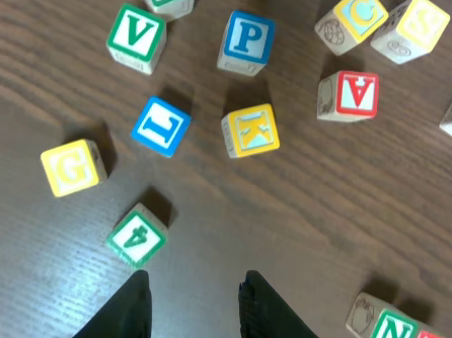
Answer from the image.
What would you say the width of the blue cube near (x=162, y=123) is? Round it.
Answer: Approximately 1 inch.
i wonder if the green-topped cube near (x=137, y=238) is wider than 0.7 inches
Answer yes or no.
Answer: yes
